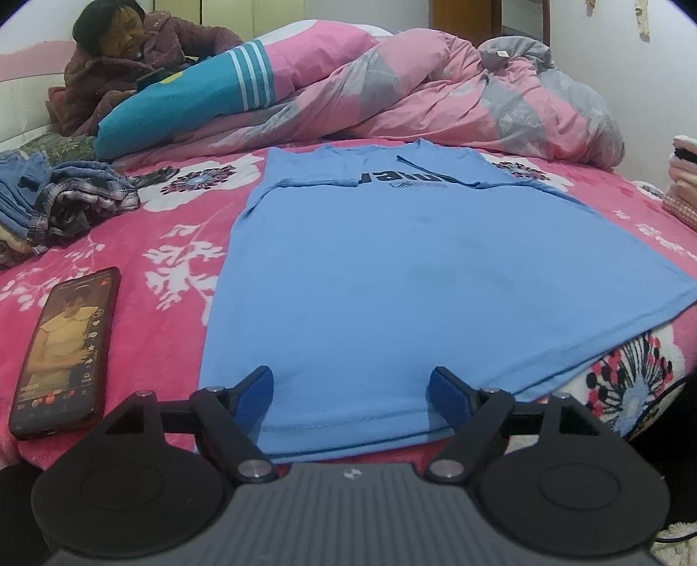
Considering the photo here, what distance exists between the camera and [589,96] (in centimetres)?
64.9

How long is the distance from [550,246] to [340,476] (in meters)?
0.304

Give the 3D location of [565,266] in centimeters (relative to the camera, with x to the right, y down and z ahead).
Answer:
(19.0, -2.9, 24.3)

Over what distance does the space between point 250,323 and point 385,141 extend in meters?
0.639

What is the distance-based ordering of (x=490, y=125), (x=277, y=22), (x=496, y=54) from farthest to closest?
(x=277, y=22)
(x=496, y=54)
(x=490, y=125)

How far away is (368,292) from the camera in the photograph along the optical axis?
0.694 ft

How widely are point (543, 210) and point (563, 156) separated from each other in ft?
1.727

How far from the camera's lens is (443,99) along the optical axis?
0.696m

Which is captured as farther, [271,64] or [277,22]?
[277,22]

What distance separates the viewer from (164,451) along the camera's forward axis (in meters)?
0.061

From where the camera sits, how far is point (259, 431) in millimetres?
137

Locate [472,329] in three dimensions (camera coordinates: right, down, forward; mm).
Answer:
(72, 18, 183)

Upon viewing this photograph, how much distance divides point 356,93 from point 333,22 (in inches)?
11.29

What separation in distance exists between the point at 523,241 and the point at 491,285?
10.0 cm

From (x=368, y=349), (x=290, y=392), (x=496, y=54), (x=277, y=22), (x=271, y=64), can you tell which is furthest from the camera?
(x=277, y=22)

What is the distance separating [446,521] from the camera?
0.046 metres

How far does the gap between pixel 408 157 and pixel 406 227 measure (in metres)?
0.317

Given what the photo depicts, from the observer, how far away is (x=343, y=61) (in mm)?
641

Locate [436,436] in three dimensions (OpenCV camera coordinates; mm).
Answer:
(39, 62, 135)

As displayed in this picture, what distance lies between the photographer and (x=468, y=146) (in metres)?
0.669

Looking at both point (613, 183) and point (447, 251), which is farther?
point (613, 183)

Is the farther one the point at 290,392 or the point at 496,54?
the point at 496,54

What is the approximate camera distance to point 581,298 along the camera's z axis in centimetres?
20.4
